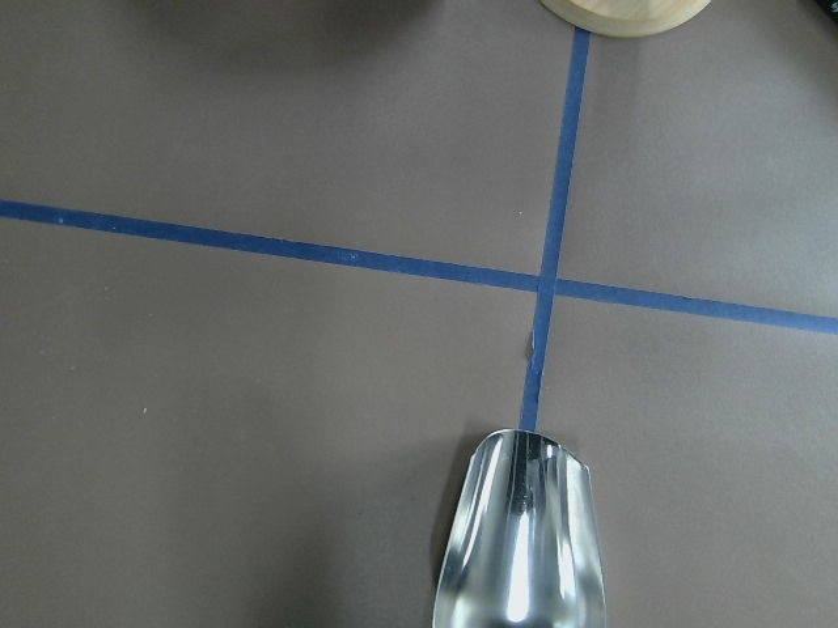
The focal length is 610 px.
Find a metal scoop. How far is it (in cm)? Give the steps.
Pixel: (521, 568)
Edges: (452, 528), (595, 528)
Apparent span = 595 - 452 = 143 px
Actual span ≈ 8.3 cm
Distance = focal length · actual span / apparent span = 610 · 8.3 / 143 = 35.4 cm
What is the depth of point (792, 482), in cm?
38.1
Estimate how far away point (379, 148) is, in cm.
36.3
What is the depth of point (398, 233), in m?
0.364
